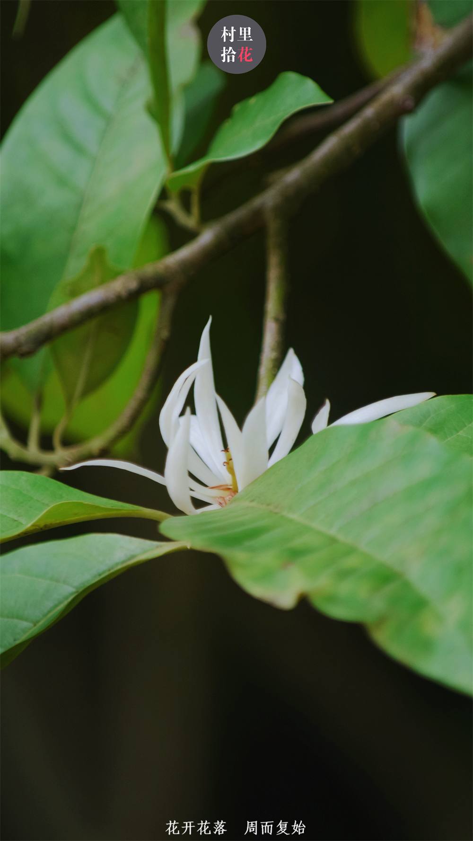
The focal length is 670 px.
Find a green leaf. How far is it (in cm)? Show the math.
Position in the image: (253, 124)
Edges: (170, 188), (313, 82)
Size in the image = √((313 - 170)² + (188 - 82)²) = 178 px
Real size ≈ 3.9 cm
Distance = focal length × real size / size in the image = 670 × 3.9 / 178 = 14.7 cm
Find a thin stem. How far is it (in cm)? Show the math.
Position in the image: (273, 298)
Edges: (263, 396), (280, 208)
Size in the image = √((280 - 263)² + (396 - 208)²) = 189 px
Real size ≈ 4.2 cm
Distance = focal length × real size / size in the image = 670 × 4.2 / 189 = 14.9 cm
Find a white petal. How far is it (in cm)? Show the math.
Position in the image: (207, 405)
Edges: (209, 318), (217, 474)
Size in the image = √((217 - 209)² + (474 - 318)²) = 156 px
Real size ≈ 3.0 cm
Distance = focal length × real size / size in the image = 670 × 3.0 / 156 = 12.9 cm
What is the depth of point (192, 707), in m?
0.208
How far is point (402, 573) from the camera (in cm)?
8.0
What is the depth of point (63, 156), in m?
0.189
